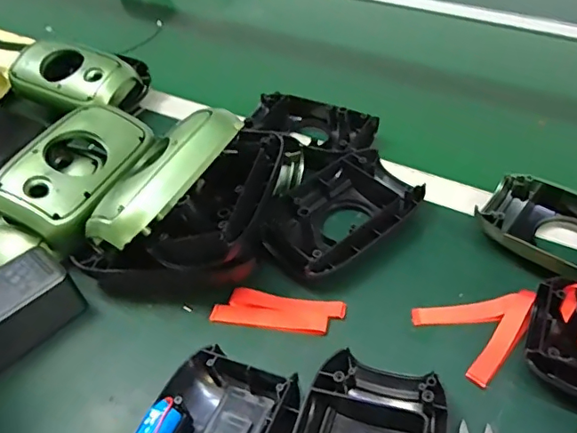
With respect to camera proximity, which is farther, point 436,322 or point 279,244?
point 279,244

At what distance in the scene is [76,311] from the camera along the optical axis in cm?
46.9

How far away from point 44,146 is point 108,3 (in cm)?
144.0

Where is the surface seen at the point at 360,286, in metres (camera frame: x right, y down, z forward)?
(0.066, 0.064, 0.462)

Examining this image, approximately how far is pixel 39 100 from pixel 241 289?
414 millimetres

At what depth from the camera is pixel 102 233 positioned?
0.427 meters

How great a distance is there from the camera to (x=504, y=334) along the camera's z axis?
1.304 ft

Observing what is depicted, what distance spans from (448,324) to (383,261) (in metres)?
0.088

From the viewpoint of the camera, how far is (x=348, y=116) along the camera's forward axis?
1.850 feet

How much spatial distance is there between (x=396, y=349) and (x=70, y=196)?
0.314 metres

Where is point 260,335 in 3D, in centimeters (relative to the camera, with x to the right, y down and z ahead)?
(-2.3, 10.1, 44.0)

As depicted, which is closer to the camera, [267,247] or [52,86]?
[267,247]

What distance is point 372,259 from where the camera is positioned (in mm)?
479

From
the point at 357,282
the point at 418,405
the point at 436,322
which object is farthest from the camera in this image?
the point at 357,282

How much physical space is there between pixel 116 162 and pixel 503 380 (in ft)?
1.307

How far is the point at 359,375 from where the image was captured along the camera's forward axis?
0.382m

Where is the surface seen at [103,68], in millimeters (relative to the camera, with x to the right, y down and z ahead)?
(-219, -176, 643)

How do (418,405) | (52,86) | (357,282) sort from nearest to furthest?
(418,405), (357,282), (52,86)

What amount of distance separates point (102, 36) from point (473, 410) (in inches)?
70.59

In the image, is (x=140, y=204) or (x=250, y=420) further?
(x=140, y=204)

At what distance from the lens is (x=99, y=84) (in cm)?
64.2

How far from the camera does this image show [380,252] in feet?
1.583

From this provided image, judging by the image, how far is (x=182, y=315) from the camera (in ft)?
1.505
